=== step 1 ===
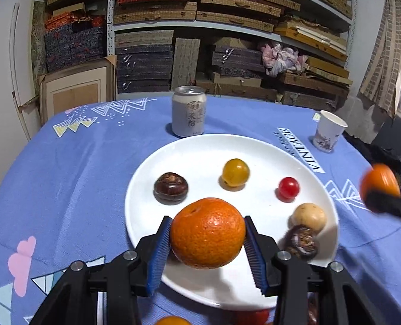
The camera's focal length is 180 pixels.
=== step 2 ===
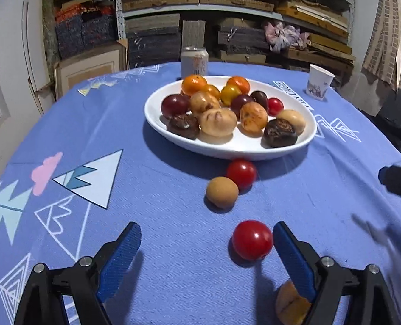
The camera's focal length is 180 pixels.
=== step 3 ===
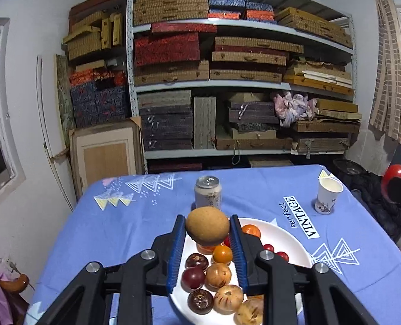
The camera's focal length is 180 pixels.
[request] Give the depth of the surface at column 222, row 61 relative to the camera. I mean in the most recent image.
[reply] The camera is 113.3 cm from the surface at column 222, row 61.
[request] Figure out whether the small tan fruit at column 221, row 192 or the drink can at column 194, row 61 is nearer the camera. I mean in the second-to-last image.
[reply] The small tan fruit is in front.
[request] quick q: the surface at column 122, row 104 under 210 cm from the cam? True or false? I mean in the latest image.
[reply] true
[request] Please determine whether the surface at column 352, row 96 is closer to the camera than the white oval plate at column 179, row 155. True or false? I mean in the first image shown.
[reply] false
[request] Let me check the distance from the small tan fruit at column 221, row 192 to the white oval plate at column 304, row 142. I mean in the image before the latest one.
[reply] Approximately 11.3 cm.
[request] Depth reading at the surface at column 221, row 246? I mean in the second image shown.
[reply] It's roughly 14.0 cm from the lens.
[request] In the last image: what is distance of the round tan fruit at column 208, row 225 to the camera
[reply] 11.0 cm, roughly.
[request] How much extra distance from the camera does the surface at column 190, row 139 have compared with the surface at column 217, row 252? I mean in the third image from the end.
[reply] Roughly 19.8 cm.
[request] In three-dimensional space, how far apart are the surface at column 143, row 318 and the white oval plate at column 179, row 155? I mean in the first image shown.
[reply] Estimated: 21.8 cm.
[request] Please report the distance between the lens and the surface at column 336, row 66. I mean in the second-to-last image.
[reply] Close to 107.8 cm.
